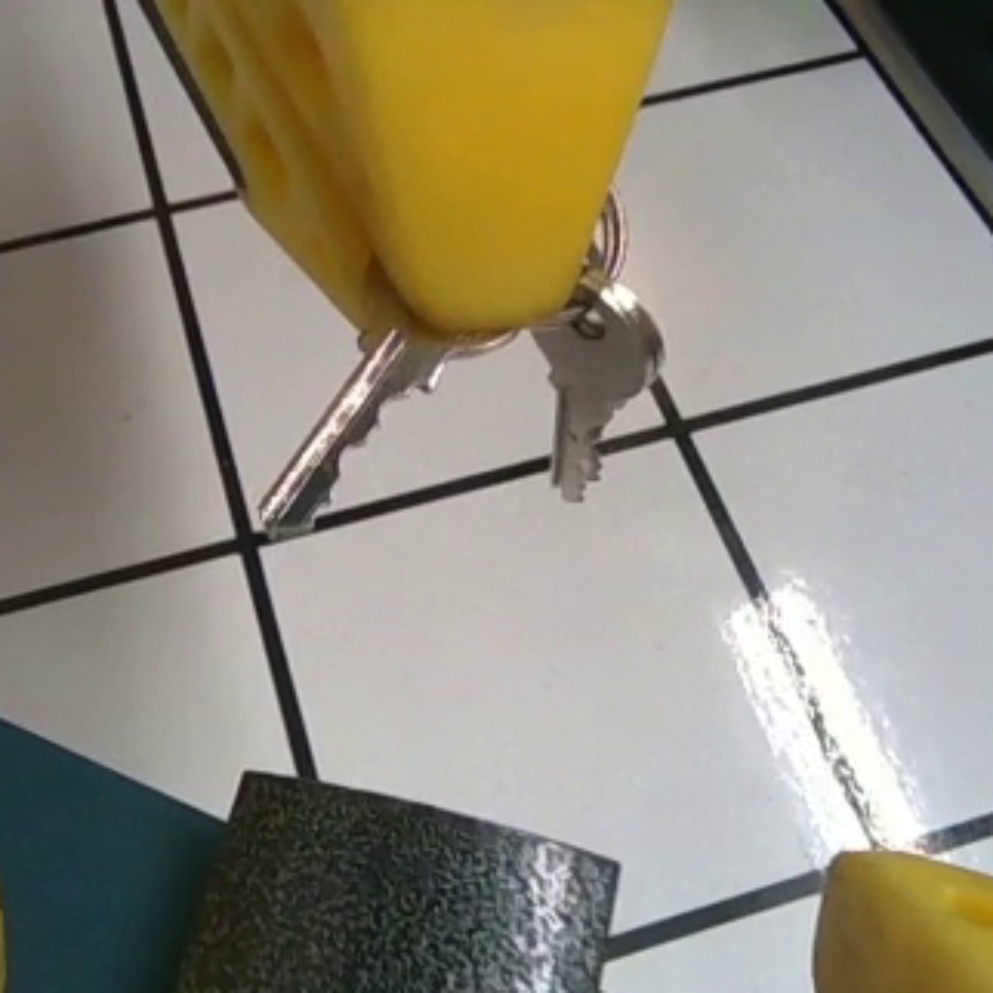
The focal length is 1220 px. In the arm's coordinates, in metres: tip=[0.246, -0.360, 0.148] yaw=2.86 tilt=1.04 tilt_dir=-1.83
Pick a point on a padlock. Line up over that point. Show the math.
Padlock: at (374, 985)
Spot straight below the gripper: (410, 910)
Gap right in the picture: about -0.002 m
Gap up in the picture: about -0.006 m
Picture right, in the arm's axes = (cos(yaw), sin(yaw)) = (cos(2.86), sin(2.86)) = (-0.961, 0.278)
Picture up, in the arm's axes = (-sin(yaw), cos(yaw)) = (-0.278, -0.961)
Move = gap right * picture right + gap up * picture up = -0.002 * (-0.961, 0.278) + (-0.006) * (-0.278, -0.961) = (0.004, 0.005) m
Goal = tip + move = (0.246, -0.360) + (0.004, 0.005) = (0.250, -0.355) m
Length of the move = sqrt(0.004^2 + 0.005^2) = 0.006 m
Lined up already (within 0.02 m)? 0.006 < 0.02, so yes
